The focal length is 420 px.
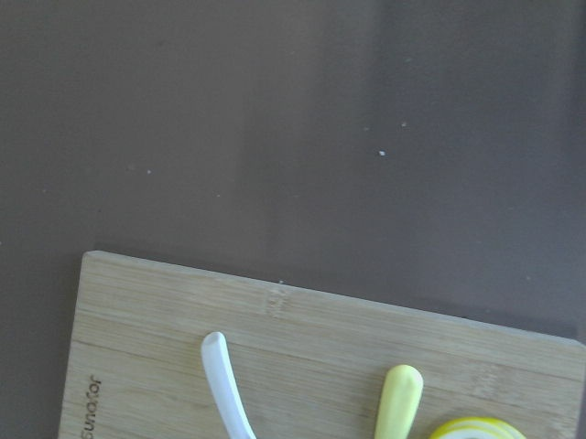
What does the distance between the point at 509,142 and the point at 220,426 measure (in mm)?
262

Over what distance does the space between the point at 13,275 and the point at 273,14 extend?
0.28 m

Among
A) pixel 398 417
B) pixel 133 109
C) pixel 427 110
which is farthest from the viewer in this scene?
pixel 133 109

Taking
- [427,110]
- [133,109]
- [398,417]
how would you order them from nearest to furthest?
[398,417], [427,110], [133,109]

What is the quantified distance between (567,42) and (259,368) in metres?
0.28

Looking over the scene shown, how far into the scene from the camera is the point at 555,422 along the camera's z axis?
9.68 inches

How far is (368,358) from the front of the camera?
0.26 m

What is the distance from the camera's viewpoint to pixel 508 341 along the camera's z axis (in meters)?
0.25

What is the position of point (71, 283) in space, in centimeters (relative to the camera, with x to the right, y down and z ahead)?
(-16.7, 5.0, 31.9)

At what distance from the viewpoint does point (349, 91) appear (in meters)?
0.28

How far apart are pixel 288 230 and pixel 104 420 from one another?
0.18 m

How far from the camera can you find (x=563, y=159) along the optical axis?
10.28 inches

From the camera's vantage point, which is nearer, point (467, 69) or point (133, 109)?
point (467, 69)

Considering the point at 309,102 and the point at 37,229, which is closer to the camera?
the point at 309,102

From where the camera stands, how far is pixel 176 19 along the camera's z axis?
30.6 cm

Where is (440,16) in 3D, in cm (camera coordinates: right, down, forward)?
(9.5, -13.1, 27.4)

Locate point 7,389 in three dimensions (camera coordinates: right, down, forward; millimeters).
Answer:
(-223, 133, 328)

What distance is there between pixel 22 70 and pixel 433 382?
37.1 cm

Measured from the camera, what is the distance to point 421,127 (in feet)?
0.90

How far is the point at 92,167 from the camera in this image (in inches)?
12.46

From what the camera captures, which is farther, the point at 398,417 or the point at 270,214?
the point at 270,214

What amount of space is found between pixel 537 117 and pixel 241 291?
218 millimetres

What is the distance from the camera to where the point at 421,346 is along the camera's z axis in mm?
259
